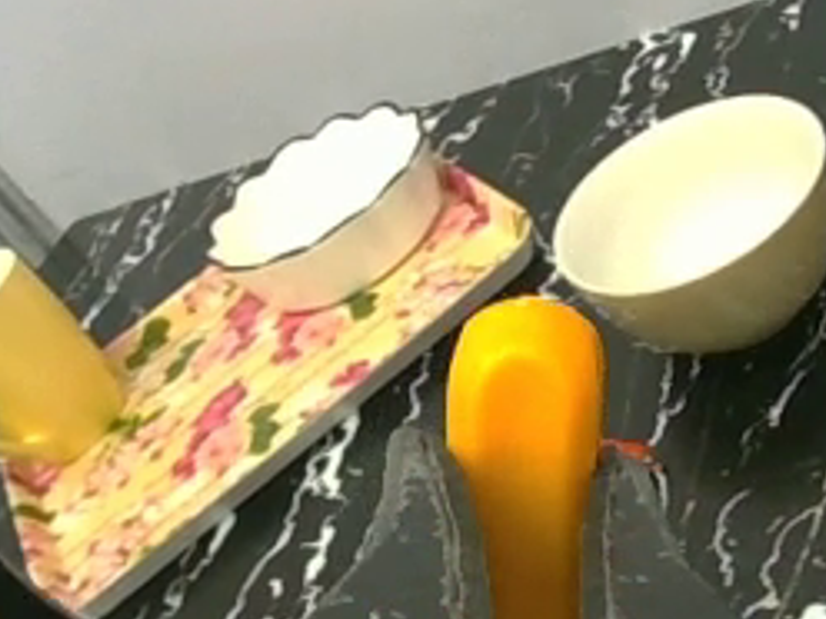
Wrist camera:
How far into the scene is the cream bowl at pixel (701,231), counting from the camera, in centimetres? Roughly is fine. Just the number.
=> 54
Not the length, the width: how wide is the cream bowl at pixel (701,231), in centimetres? Roughly is fine. Just the number.
=> 11
